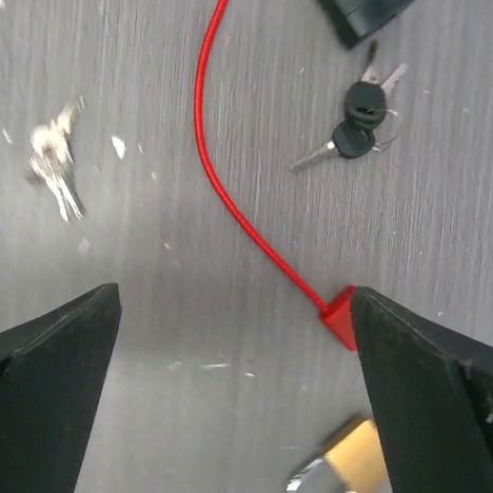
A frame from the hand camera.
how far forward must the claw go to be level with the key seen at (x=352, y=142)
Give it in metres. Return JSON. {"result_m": 0.151}
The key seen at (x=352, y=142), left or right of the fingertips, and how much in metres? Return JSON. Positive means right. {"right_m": 0.079}
